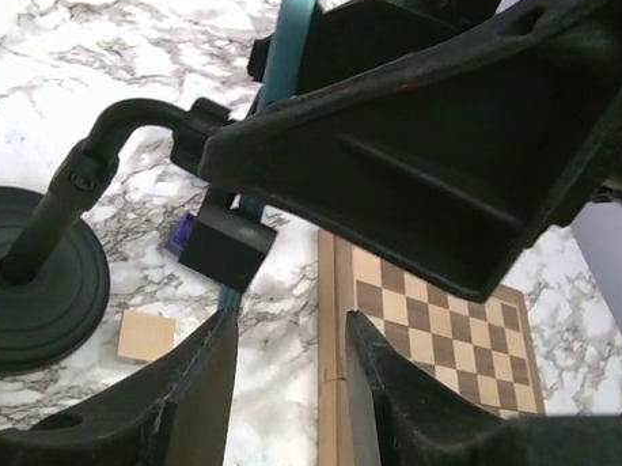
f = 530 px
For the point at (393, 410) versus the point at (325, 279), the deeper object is the point at (325, 279).
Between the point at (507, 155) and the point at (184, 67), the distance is 392 millimeters.
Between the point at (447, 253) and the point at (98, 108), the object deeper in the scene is the point at (98, 108).
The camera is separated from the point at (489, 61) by 108 millimeters.
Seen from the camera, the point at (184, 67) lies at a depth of 464 millimeters.
